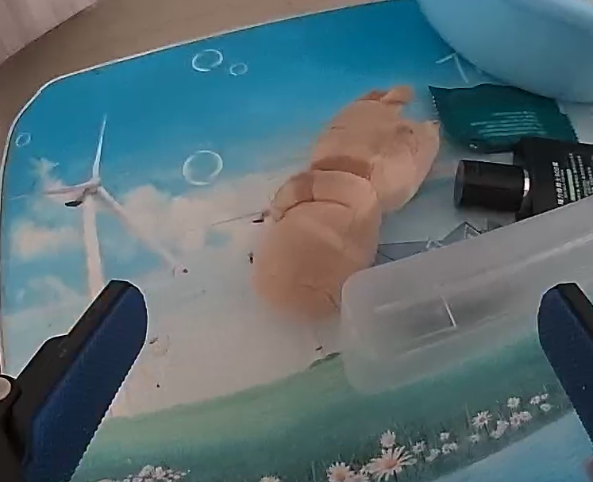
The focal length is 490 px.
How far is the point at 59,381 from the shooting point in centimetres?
7.8

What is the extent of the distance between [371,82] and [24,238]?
0.213 m

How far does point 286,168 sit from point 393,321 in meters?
0.121

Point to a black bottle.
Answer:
(572, 192)

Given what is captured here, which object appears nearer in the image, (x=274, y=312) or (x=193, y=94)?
(x=274, y=312)

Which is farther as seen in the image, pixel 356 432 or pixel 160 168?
pixel 160 168

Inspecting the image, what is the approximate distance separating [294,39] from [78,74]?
14.4 cm

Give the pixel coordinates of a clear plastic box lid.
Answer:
[485,279]

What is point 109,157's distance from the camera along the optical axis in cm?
25.1

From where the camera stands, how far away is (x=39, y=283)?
218 mm

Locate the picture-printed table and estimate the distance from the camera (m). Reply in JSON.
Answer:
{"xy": [148, 125], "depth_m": 0.260}

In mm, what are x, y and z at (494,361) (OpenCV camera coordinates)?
(83, 54, 193)

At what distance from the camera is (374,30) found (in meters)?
0.291

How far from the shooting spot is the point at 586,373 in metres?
0.083

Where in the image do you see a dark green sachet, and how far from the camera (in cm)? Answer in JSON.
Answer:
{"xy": [501, 117], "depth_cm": 24.0}

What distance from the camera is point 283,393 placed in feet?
0.631

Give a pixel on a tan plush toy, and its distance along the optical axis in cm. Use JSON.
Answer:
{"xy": [338, 220], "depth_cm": 17.9}

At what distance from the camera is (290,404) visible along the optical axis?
0.624 ft

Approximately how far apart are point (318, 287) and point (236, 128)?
118 mm

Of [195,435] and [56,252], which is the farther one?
[56,252]

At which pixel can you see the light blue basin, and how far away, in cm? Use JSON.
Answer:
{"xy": [529, 37], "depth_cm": 20.8}

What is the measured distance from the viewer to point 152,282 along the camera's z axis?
21.7cm

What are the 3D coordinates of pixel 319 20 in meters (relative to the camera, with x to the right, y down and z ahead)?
(0.014, -0.144, 0.297)
